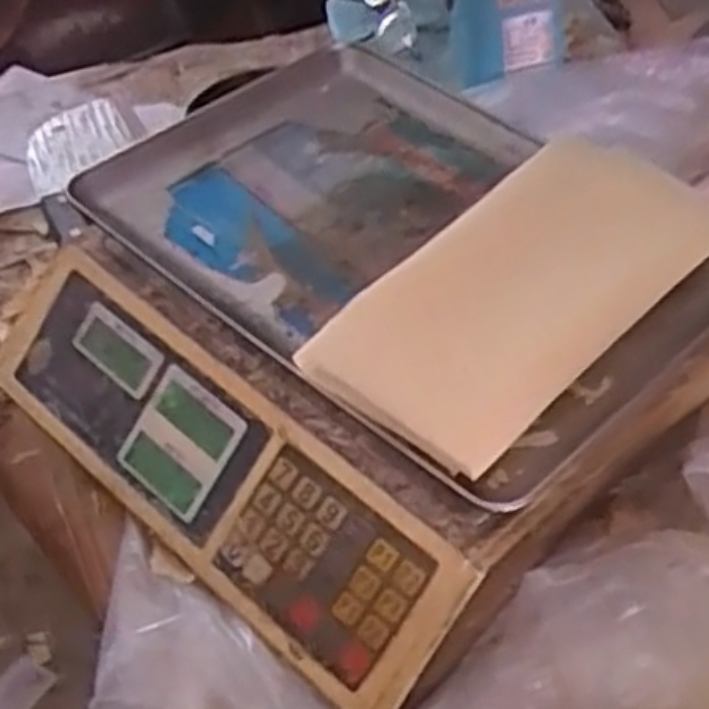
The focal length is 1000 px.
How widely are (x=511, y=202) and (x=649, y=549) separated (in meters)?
0.202

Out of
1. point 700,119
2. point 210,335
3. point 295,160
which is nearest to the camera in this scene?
point 210,335

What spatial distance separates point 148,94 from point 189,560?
20.75 inches

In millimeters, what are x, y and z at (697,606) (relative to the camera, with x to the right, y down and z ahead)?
(162, 119, 454)

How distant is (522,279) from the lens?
20.12 inches

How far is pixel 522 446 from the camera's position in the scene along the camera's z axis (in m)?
0.467

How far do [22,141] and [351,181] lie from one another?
0.372 m

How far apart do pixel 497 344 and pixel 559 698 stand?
169 millimetres

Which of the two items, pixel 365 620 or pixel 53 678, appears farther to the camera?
pixel 53 678

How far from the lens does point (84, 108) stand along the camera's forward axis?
0.889 metres

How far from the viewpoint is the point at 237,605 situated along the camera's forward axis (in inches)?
19.78

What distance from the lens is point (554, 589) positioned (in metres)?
0.450

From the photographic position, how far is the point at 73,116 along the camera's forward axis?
2.913 feet

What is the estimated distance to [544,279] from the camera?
1.675 feet

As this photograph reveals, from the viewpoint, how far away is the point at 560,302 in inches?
19.76

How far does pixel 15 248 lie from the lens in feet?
2.569

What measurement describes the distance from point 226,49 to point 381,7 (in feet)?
0.511

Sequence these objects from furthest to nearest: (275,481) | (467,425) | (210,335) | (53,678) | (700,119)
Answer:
(53,678)
(700,119)
(210,335)
(275,481)
(467,425)

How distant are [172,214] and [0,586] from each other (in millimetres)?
645

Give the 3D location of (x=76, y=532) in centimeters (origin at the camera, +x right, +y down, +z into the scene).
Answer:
(-15.9, 10.3, 58.6)

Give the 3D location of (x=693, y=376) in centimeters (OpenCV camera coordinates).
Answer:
(18.4, 1.2, 53.2)

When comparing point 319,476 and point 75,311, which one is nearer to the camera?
point 319,476

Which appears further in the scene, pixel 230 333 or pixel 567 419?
pixel 230 333
